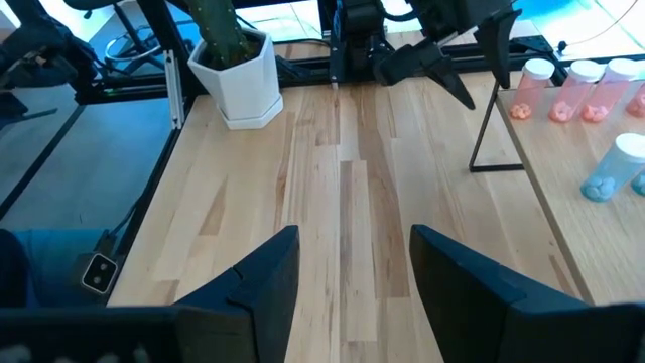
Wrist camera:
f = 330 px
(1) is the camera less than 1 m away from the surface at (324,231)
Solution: Yes.
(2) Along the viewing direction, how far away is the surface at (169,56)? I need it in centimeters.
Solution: 63.3 cm.
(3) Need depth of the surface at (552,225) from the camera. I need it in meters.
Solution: 0.291 m.
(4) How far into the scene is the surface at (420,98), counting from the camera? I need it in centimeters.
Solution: 63.1 cm.
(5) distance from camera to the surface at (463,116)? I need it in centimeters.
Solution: 58.8 cm.
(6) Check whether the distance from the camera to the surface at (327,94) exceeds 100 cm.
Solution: No.
